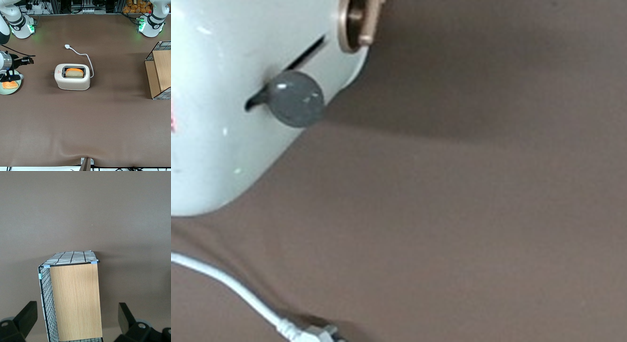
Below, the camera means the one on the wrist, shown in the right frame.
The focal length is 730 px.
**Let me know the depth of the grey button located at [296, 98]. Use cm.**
28.8 cm

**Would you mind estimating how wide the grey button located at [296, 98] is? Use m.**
0.024 m

